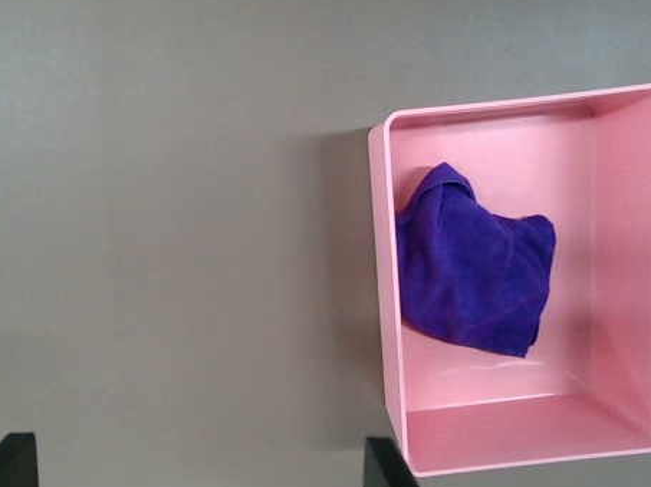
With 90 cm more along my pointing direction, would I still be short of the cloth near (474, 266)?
no
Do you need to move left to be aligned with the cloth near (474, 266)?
no
